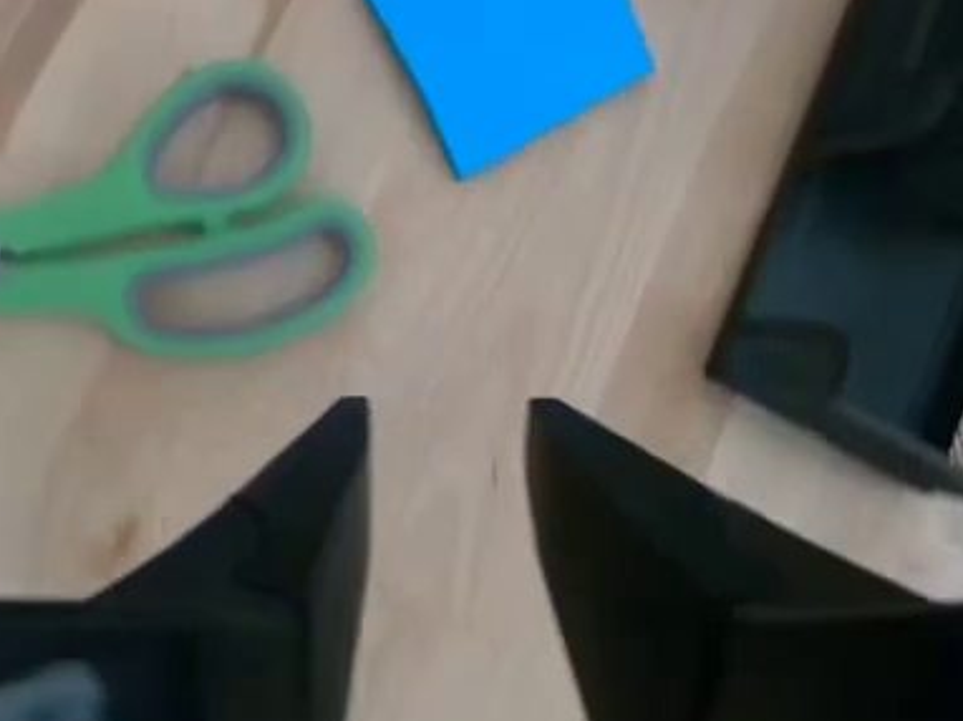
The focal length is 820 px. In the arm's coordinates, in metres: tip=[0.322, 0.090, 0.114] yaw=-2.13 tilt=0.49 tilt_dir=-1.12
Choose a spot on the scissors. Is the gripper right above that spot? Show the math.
Scissors: pixel (36, 260)
Spot straight below the gripper: (283, 374)
Offset right in the picture ≈ -0.064 m
Offset up in the picture ≈ 0.030 m
Picture right, in the arm's axes = (cos(yaw), sin(yaw)) = (cos(-2.13), sin(-2.13)) = (-0.531, -0.848)
Picture up, in the arm's axes = (-sin(yaw), cos(yaw)) = (0.848, -0.531)
Move = offset right × picture right + offset up × picture up = -0.064 × (-0.531, -0.848) + 0.030 × (0.848, -0.531) = (0.059, 0.038) m
Target = tip + move = (0.322, 0.090) + (0.059, 0.038) = (0.381, 0.128) m
Distance to move = √(0.059² + 0.038²) = 0.070 m
Lined up (within 0.02 m)? 0.070 ≥ 0.02, so no
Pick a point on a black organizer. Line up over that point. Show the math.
Black organizer: pixel (931, 326)
Spot straight below the gripper: (283, 374)
Offset right in the picture ≈ 0.236 m
Offset up in the picture ≈ 0.015 m
Picture right, in the arm's axes = (cos(yaw), sin(yaw)) = (cos(-2.13), sin(-2.13)) = (-0.531, -0.848)
Picture up, in the arm's axes = (-sin(yaw), cos(yaw)) = (0.848, -0.531)
Move = offset right × picture right + offset up × picture up = 0.236 × (-0.531, -0.848) + 0.015 × (0.848, -0.531) = (-0.113, -0.208) m
Target = tip + move = (0.322, 0.090) + (-0.113, -0.208) = (0.209, -0.118) m
Distance to move = √((-0.113)² + (-0.208)²) = 0.237 m
Lined up before moving (within 0.02 m)? 0.237 ≥ 0.02, so no
